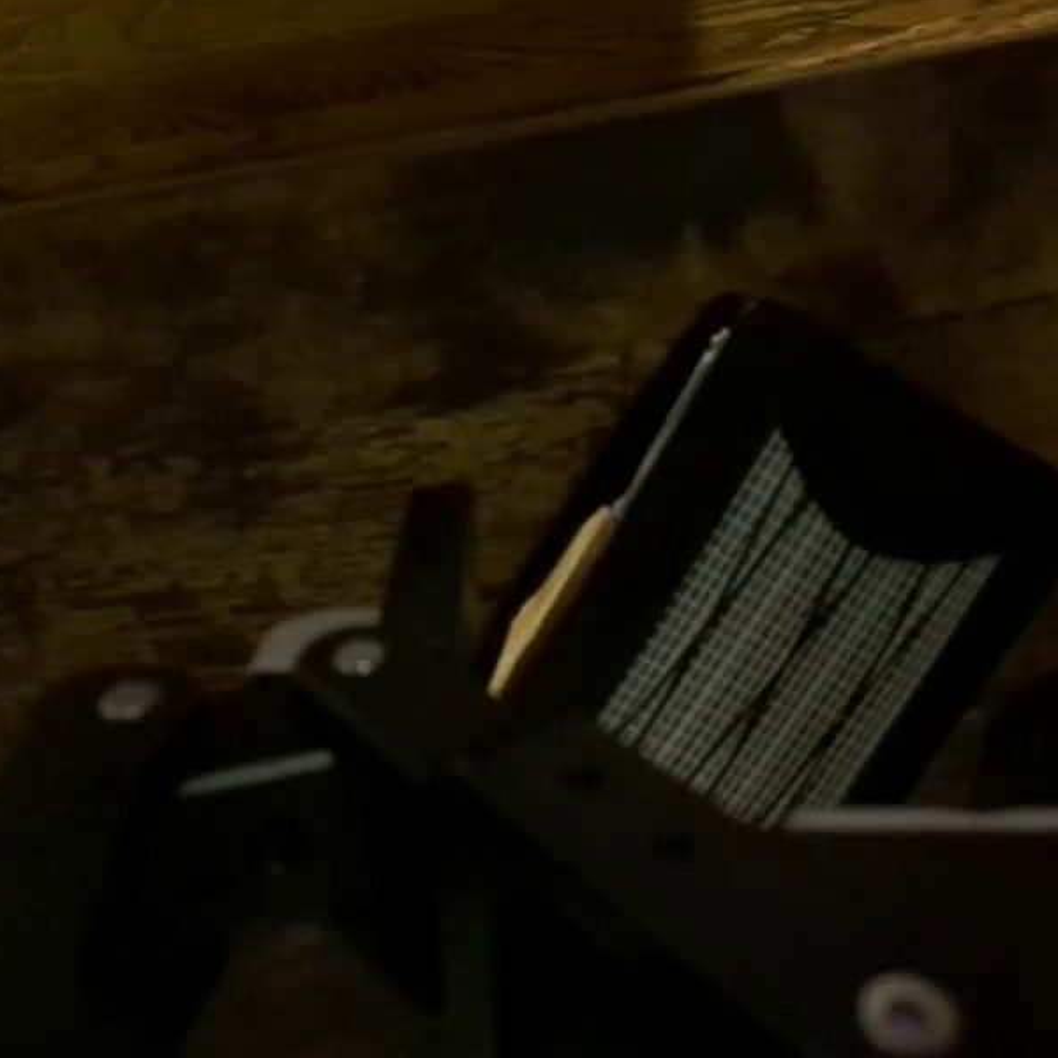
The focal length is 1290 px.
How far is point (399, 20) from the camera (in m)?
0.96
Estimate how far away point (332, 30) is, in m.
0.96
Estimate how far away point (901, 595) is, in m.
0.24
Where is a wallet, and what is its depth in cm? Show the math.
Position in the image: (812, 618)
Endpoints: (586, 469), (970, 697)
Apparent size = sqrt((970 - 586)**2 + (697 - 469)**2) = 447 px
Actual size ~ 8.9 cm
Depth = focal length * actual size / apparent size = 1290 * 8.9 / 447 = 25.7 cm
